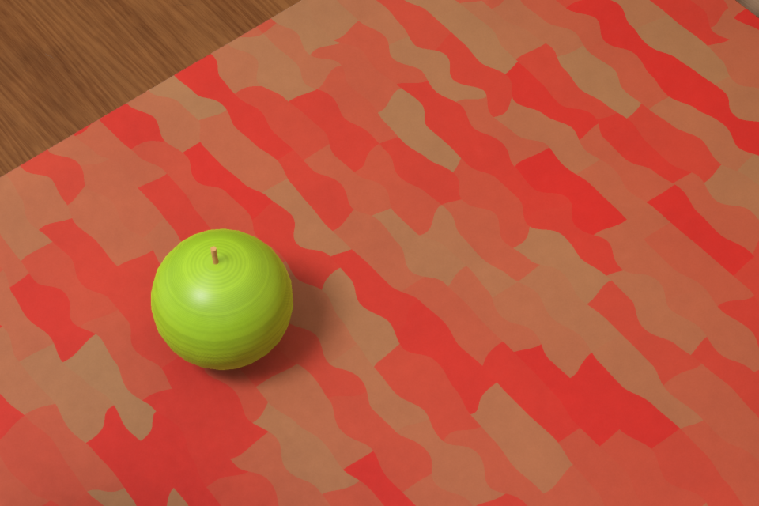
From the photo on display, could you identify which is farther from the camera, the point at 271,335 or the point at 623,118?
the point at 623,118

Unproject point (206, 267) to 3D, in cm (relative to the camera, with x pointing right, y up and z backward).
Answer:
(-7.5, -0.6, -70.2)

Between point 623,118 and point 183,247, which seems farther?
point 623,118

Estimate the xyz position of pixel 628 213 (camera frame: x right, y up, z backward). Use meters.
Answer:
(0.121, 0.019, -0.787)

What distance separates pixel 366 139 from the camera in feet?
2.678

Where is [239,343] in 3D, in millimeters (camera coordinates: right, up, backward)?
(-60, -39, -704)

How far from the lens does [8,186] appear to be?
803 mm

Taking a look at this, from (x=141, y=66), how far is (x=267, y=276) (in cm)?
130.6

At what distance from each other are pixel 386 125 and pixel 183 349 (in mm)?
178

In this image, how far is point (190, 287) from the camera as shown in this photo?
700mm

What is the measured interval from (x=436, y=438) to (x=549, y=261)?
0.360 ft

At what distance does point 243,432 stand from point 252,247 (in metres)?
0.083

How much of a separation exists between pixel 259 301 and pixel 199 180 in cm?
12.2

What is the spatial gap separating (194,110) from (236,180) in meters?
0.051

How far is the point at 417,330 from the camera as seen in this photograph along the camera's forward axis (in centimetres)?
75.0

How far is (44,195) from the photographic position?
0.800m

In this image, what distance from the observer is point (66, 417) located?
727 mm

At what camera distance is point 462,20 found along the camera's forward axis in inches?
33.93

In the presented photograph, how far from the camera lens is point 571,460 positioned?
71.0 cm

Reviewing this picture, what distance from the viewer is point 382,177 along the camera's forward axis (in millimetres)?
802

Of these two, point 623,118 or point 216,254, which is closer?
point 216,254
